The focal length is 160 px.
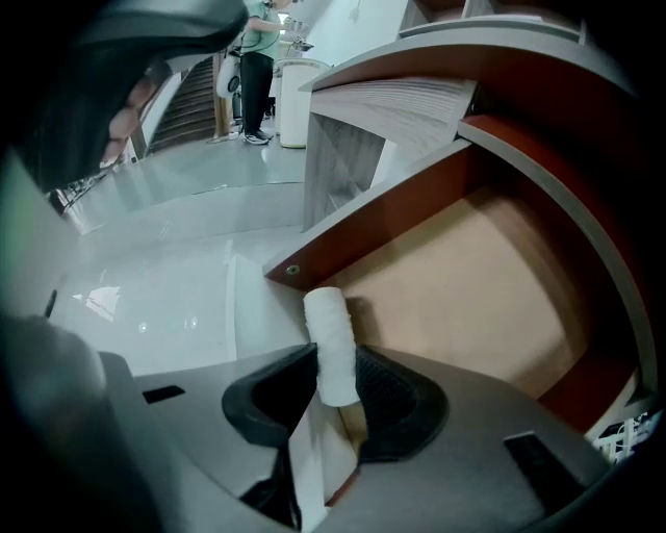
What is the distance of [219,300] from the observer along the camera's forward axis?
0.588 m

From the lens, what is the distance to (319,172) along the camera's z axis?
633 mm

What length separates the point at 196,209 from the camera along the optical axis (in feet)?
2.046

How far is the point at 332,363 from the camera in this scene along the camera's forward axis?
0.101 meters

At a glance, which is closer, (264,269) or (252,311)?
(252,311)

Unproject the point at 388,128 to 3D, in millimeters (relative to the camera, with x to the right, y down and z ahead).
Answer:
(59, -155, 136)

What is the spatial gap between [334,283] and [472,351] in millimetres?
132

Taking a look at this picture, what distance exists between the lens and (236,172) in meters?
0.748

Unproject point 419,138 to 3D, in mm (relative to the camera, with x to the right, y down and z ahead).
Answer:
(75, -114, 106)

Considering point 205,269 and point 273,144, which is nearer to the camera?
point 205,269

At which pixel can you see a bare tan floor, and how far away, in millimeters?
(468, 293), 97 millimeters

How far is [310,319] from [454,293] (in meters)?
0.111

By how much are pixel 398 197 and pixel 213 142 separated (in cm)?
226.2

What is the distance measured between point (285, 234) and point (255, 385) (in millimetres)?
904

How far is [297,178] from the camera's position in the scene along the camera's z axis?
0.773 m

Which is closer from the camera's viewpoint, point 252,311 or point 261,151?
point 252,311

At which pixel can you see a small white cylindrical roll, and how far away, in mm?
(330, 322), 108 mm

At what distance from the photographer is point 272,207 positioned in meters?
0.791

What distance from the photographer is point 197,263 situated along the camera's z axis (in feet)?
2.160
